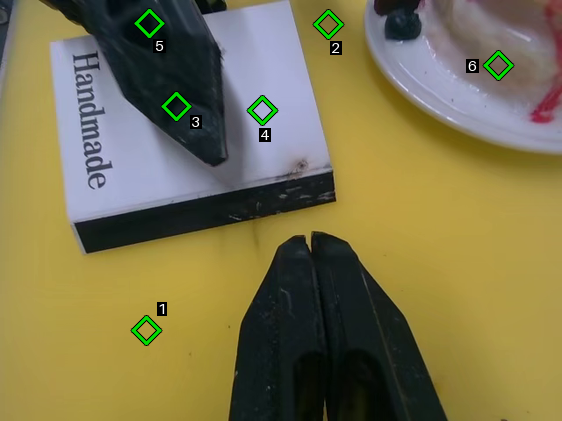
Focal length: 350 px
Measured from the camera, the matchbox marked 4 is 4.8 in away.
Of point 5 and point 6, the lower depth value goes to point 5.
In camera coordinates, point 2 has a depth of 6.6 in.
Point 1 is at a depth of 4.2 in.
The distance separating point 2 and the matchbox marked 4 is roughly 3.1 in.
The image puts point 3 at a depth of 3.6 in.
